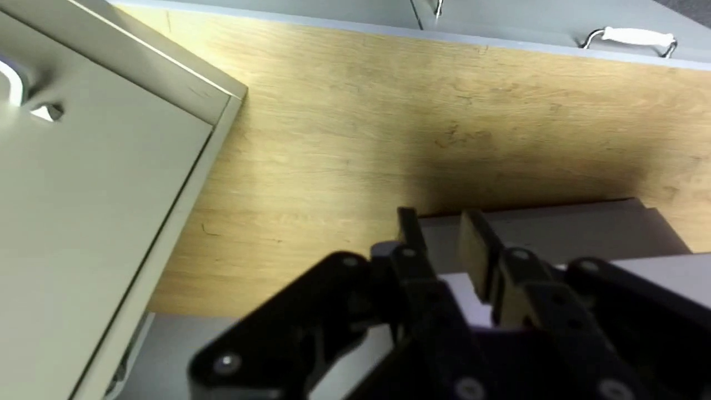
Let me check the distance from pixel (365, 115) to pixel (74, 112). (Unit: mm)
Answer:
270
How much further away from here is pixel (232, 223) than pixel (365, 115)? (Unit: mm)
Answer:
125
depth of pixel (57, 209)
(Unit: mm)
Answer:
276
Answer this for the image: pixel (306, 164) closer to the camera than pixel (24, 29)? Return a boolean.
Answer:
false
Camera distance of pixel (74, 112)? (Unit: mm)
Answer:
307
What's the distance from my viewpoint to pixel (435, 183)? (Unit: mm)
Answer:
531
